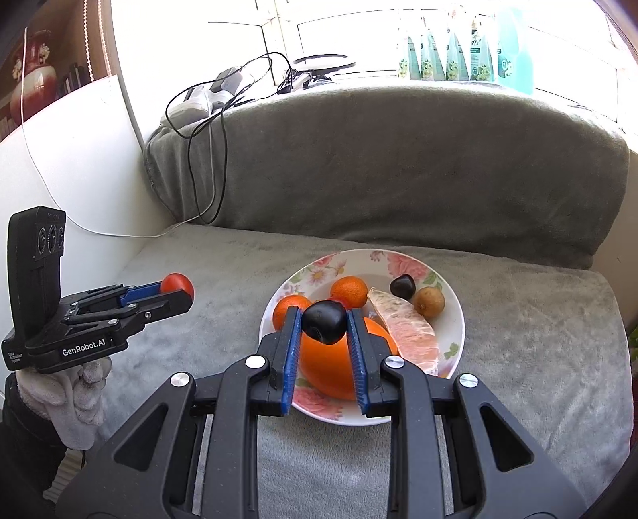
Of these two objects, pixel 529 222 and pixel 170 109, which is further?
pixel 170 109

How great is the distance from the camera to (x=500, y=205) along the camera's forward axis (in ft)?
0.756

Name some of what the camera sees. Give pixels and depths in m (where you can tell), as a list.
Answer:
- flowered white ceramic plate (451, 319): 0.186 m
- peeled pale grapefruit wedge (408, 328): 0.184 m
- small brown kiwi-like fruit (429, 303): 0.188 m
- red vase (33, 79)
- grey backrest (400, 167): 0.259 m
- dark plum-like fruit (402, 287): 0.220 m

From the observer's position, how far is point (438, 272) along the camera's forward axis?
260 millimetres

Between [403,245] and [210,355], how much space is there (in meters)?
0.276

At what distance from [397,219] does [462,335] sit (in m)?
0.179

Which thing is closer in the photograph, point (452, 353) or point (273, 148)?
point (452, 353)

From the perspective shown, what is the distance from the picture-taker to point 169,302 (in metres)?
0.160

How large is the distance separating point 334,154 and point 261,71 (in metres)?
0.802

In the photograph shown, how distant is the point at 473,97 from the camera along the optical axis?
0.568ft

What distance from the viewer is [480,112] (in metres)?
0.178

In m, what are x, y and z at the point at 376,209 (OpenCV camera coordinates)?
(0.074, -0.065, 0.309)

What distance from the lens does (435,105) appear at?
7.69 inches

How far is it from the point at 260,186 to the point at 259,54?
0.807m

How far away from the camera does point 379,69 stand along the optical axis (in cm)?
74.0

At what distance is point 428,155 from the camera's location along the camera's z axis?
0.236 meters

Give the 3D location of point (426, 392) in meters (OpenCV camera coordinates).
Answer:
(0.033, 0.041, 0.063)

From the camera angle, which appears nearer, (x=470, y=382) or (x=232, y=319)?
(x=470, y=382)
